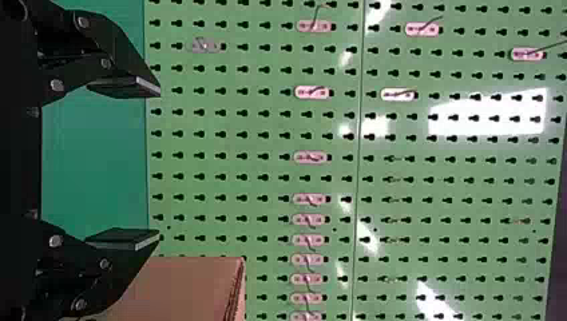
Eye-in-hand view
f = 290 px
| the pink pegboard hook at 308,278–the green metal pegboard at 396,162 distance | 394 millimetres |
